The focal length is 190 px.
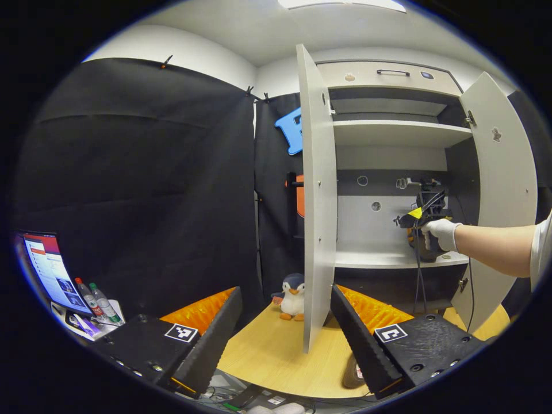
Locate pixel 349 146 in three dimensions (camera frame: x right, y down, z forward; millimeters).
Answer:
(321, -308, 734)

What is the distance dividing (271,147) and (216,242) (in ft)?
2.512

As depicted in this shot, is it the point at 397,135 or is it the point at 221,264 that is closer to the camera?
the point at 397,135

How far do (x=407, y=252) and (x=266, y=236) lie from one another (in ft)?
3.114

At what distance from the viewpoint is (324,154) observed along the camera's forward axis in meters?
0.330

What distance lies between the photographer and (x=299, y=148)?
1.127m

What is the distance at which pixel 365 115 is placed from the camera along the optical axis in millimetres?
657

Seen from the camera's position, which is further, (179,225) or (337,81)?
(179,225)

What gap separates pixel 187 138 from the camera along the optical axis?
784 millimetres

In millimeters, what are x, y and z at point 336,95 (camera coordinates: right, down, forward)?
(196, -440, 497)

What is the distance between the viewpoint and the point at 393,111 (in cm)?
57.8

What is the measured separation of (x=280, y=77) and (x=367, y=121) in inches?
46.56

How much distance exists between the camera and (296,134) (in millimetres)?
1115

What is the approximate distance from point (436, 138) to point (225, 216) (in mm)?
1099

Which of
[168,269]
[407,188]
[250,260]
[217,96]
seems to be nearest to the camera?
[407,188]

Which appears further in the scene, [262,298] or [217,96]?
[262,298]

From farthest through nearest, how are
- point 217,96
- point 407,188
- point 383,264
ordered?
1. point 217,96
2. point 407,188
3. point 383,264

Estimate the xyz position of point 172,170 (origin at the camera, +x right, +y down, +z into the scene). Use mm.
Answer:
(-488, -193, 753)

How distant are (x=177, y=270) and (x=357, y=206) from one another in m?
0.927

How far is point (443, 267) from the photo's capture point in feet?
1.579

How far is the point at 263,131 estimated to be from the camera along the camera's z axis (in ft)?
3.817

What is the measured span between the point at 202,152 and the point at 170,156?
0.187 m

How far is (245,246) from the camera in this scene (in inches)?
45.86
